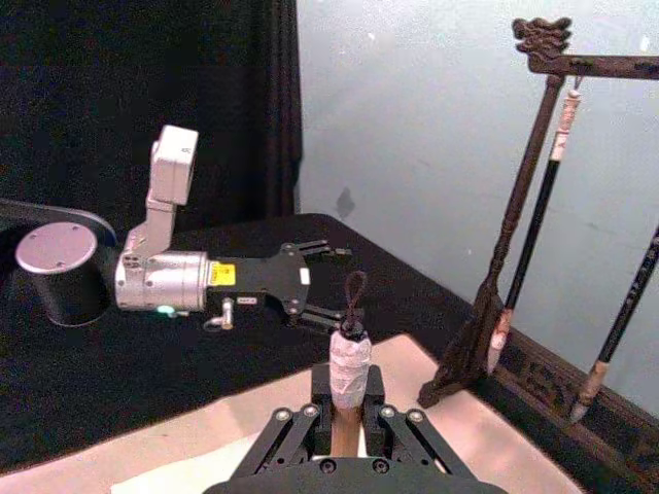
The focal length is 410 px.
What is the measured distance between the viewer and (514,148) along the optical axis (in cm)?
51.2

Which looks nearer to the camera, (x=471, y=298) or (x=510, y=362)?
(x=510, y=362)

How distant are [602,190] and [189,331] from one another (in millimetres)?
517

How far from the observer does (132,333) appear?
1.721 ft

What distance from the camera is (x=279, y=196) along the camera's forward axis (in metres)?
1.01

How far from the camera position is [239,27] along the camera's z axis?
839mm

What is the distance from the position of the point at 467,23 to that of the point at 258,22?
0.50 metres

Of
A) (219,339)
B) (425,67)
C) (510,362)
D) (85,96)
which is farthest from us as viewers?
(85,96)

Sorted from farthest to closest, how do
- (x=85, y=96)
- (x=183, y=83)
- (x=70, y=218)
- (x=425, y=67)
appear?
1. (x=183, y=83)
2. (x=85, y=96)
3. (x=425, y=67)
4. (x=70, y=218)

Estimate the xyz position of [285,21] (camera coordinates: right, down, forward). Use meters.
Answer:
(-0.089, -0.486, 0.864)

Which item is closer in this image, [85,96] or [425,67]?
[425,67]

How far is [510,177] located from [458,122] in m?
0.11

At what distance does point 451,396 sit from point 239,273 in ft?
0.87

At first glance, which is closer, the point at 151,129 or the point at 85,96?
the point at 85,96

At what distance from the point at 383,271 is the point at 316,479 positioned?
61.3cm

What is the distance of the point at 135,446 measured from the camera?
1.215ft

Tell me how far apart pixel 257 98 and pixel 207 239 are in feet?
1.15

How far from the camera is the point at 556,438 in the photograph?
0.39 metres

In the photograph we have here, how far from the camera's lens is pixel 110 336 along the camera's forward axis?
0.52 meters

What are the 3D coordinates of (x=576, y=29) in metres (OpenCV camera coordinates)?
(0.263, -0.231, 0.425)

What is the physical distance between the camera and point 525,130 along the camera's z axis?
49.4 cm

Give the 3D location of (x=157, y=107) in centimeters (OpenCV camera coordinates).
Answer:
(-34.7, -28.5, 82.0)

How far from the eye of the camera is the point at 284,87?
908mm
